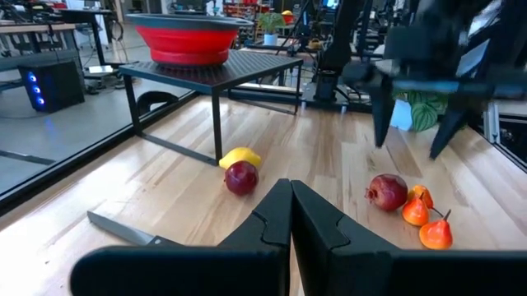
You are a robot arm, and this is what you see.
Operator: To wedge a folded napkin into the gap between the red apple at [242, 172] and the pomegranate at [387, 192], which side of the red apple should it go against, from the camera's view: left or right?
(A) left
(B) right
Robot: B
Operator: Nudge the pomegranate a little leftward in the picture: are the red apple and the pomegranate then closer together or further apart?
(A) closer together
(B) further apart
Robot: A
